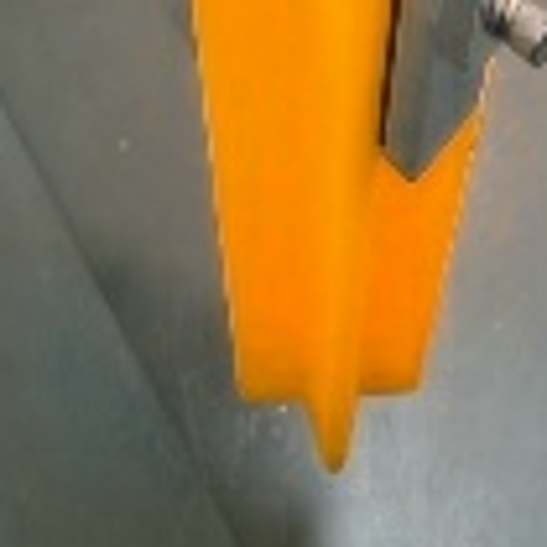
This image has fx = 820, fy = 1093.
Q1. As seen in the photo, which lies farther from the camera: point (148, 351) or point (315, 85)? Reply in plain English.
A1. Point (148, 351) is farther.

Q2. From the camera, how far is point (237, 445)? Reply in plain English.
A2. Point (237, 445) sits about 0.325 m away.

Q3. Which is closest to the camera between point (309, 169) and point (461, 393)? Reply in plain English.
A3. I'd say point (309, 169).

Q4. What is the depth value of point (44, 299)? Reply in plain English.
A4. The camera is 0.313 m from point (44, 299).

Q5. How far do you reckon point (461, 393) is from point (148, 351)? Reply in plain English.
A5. It comes to 0.128 m.

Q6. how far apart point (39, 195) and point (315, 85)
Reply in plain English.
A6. Approximately 0.241 m.

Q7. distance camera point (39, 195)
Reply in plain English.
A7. Looks like 0.353 m.

